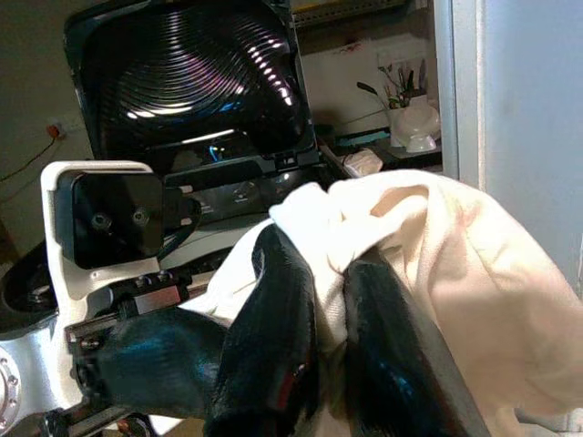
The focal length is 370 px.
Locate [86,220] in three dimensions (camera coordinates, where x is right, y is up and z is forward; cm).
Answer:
(-8.2, -0.3, 14.5)

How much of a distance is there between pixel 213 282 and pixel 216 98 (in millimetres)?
672

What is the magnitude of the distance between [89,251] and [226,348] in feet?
0.367

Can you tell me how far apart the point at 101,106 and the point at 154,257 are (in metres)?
0.692

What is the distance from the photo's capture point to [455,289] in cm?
10.1

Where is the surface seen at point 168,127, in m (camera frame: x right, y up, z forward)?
(-0.253, 0.178, 0.757)

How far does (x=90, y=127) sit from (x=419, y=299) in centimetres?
82.4

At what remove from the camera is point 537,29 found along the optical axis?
24.4cm

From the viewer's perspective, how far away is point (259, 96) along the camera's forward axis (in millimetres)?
730

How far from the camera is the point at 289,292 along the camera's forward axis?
0.067 metres

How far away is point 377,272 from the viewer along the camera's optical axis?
0.242 feet

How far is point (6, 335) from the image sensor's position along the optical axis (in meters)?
0.187

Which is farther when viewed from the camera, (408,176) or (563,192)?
(563,192)

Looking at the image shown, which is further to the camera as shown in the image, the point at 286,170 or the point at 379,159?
the point at 379,159

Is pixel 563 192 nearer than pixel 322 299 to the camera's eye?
No

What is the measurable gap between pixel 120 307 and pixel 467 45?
13.11 inches

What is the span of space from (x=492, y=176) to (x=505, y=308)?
0.257 metres

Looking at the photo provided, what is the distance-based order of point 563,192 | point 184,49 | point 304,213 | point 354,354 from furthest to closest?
point 184,49 > point 563,192 > point 304,213 > point 354,354

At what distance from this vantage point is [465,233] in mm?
100

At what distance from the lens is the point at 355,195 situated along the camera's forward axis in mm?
95

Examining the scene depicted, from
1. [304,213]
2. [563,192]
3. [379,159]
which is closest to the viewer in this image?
[304,213]

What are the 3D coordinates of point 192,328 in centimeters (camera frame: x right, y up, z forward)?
(-2.7, -3.1, 9.9)

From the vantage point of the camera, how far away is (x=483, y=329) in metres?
0.105
